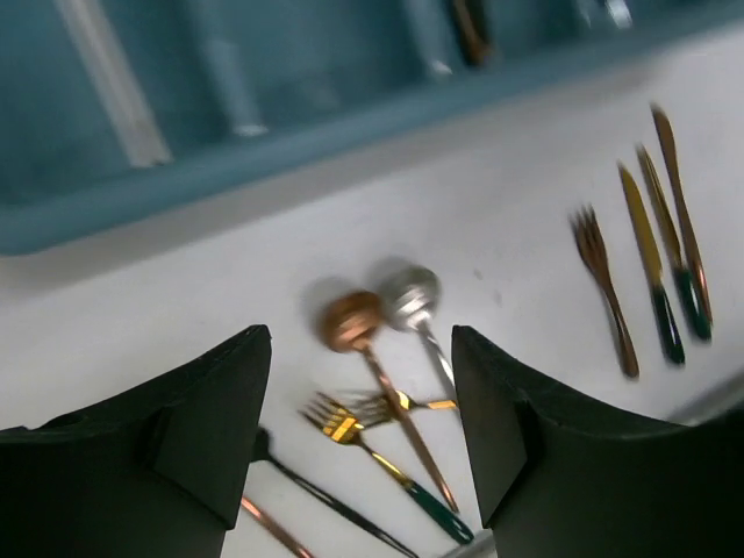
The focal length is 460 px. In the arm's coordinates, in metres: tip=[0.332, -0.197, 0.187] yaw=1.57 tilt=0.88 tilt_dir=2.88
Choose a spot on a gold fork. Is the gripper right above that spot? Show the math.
Gold fork: pixel (323, 413)
Spot straight below the gripper: (294, 298)
Gap right in the image ~ 0.020 m
Gap up in the image ~ -0.085 m
Image right, in the arm's axes = (cos(yaw), sin(yaw)) = (cos(1.57), sin(1.57)) = (0.001, 1.000)
Image up, in the arm's axes = (-sin(yaw), cos(yaw)) = (-1.000, 0.001)
Move = gap right * image right + gap up * image up = 0.020 * (0.001, 1.000) + (-0.085) * (-1.000, 0.001) = (0.085, 0.020) m
Goal = tip + move = (0.332, -0.197) + (0.085, 0.020) = (0.417, -0.177) m
Length of the move = sqrt(0.085**2 + 0.020**2) = 0.087 m
Lined up (within 0.02 m)? 0.087 >= 0.02, so no
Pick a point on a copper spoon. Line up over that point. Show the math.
Copper spoon: pixel (352, 319)
Spot straight below the gripper: (294, 298)
Gap right in the image ~ 0.037 m
Gap up in the image ~ -0.014 m
Image right, in the arm's axes = (cos(yaw), sin(yaw)) = (cos(1.57), sin(1.57)) = (0.001, 1.000)
Image up, in the arm's axes = (-sin(yaw), cos(yaw)) = (-1.000, 0.001)
Move = gap right * image right + gap up * image up = 0.037 * (0.001, 1.000) + (-0.014) * (-1.000, 0.001) = (0.014, 0.037) m
Goal = tip + move = (0.332, -0.197) + (0.014, 0.037) = (0.346, -0.160) m
Length of the move = sqrt(0.014**2 + 0.037**2) = 0.040 m
Lined up before moving (within 0.02 m)? 0.040 >= 0.02, so no
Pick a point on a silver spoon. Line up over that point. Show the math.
Silver spoon: pixel (412, 293)
Spot straight below the gripper: (294, 298)
Gap right in the image ~ 0.081 m
Gap up in the image ~ 0.002 m
Image right, in the arm's axes = (cos(yaw), sin(yaw)) = (cos(1.57), sin(1.57)) = (0.001, 1.000)
Image up, in the arm's axes = (-sin(yaw), cos(yaw)) = (-1.000, 0.001)
Move = gap right * image right + gap up * image up = 0.081 * (0.001, 1.000) + 0.002 * (-1.000, 0.001) = (-0.002, 0.081) m
Goal = tip + move = (0.332, -0.197) + (-0.002, 0.081) = (0.330, -0.116) m
Length of the move = sqrt((-0.002)**2 + 0.081**2) = 0.081 m
Lined up before moving (within 0.02 m)? 0.081 >= 0.02, so no
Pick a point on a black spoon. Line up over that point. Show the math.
Black spoon: pixel (310, 487)
Spot straight below the gripper: (294, 298)
Gap right in the image ~ 0.010 m
Gap up in the image ~ -0.139 m
Image right, in the arm's axes = (cos(yaw), sin(yaw)) = (cos(1.57), sin(1.57)) = (0.001, 1.000)
Image up, in the arm's axes = (-sin(yaw), cos(yaw)) = (-1.000, 0.001)
Move = gap right * image right + gap up * image up = 0.010 * (0.001, 1.000) + (-0.139) * (-1.000, 0.001) = (0.139, 0.010) m
Goal = tip + move = (0.332, -0.197) + (0.139, 0.010) = (0.471, -0.187) m
Length of the move = sqrt(0.139**2 + 0.010**2) = 0.139 m
Lined up before moving (within 0.02 m)? 0.139 >= 0.02, so no
